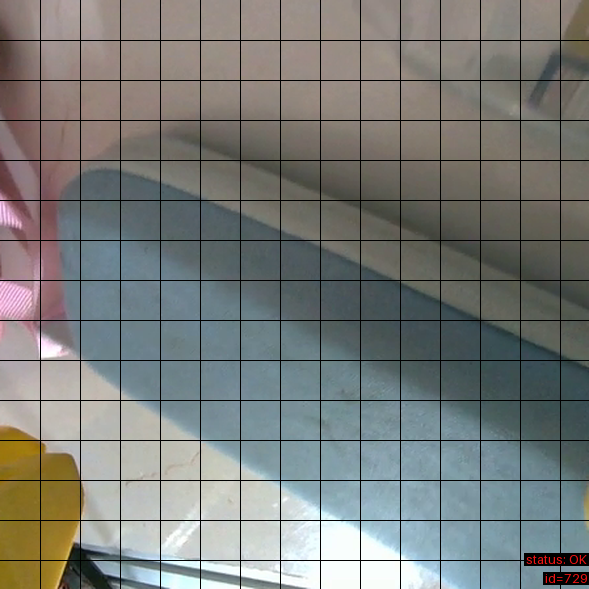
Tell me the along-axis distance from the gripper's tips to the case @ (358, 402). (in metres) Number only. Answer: 0.020
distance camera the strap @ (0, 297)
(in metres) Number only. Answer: 0.216
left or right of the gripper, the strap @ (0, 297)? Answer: left
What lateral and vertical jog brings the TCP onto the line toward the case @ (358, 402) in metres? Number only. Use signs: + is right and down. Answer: +0.005, -0.003
